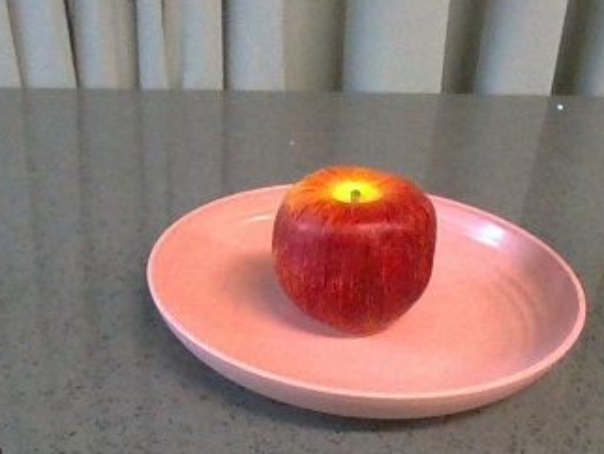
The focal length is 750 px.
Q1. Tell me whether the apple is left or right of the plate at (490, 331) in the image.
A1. left

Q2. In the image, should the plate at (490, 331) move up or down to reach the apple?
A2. up

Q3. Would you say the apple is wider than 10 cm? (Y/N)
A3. N

